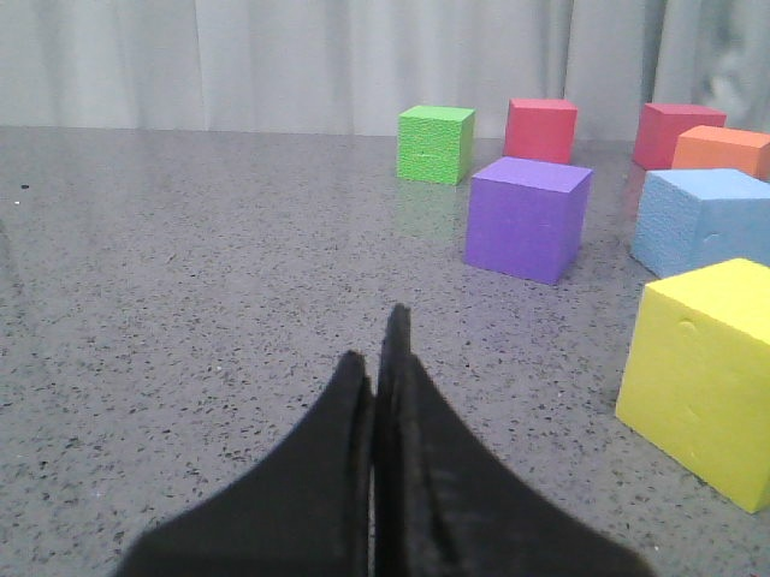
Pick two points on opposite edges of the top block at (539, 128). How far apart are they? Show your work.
Physical size ≈ 6.8 cm
Endpoints: (506, 124), (574, 133)
Size in the image = √((574 - 506)² + (133 - 124)²) = 69 px
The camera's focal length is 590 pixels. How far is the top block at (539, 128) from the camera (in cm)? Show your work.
Distance from the camera = focal length · physical size / size in the image = 590 · 6.8 / 69 = 58.1 cm
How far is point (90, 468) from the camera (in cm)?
21.6
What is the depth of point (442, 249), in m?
0.411
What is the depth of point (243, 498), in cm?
6.7
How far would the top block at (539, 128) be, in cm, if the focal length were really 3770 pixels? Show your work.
Distance from the camera = focal length · physical size / size in the image = 3770 · 6.8 / 69 = 371.5 cm
